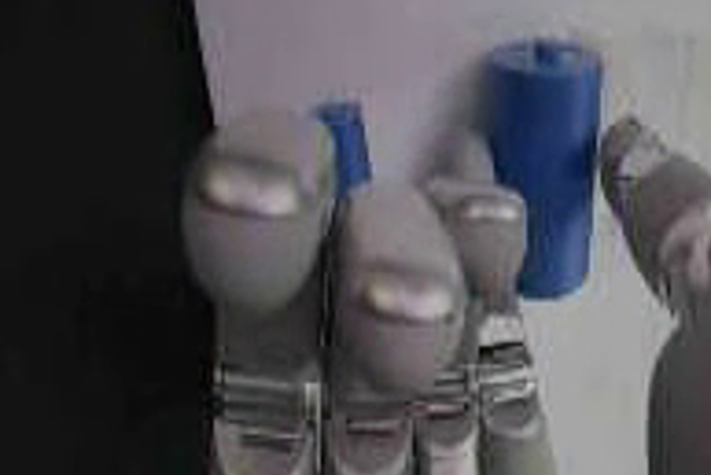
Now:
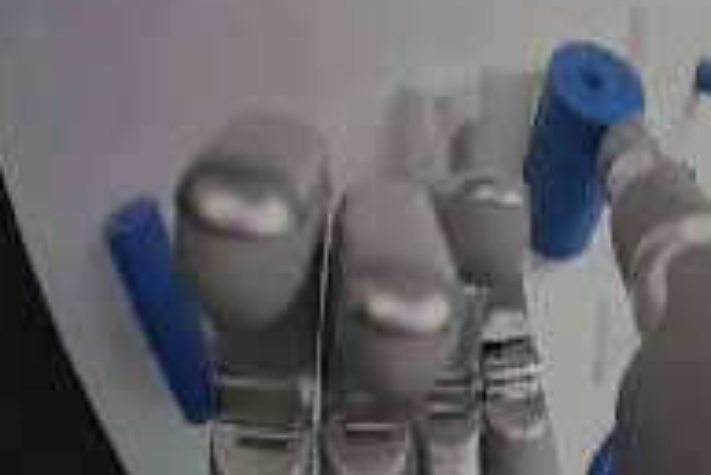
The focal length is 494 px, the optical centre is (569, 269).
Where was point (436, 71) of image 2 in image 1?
[580, 19]
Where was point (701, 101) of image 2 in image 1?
out of view
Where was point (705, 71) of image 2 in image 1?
out of view
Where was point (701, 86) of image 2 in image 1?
out of view
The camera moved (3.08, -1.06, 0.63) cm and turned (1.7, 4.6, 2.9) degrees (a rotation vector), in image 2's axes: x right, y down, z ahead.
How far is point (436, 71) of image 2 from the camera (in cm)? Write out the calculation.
Match in image 1: (580, 19)
Lens distortion: too large to triangulate
Estimated depth ≈ 15.0 cm
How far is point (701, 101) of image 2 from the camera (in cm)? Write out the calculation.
Match in image 1: out of view, so can't triangulate
Estimated depth ≈ 27.0 cm
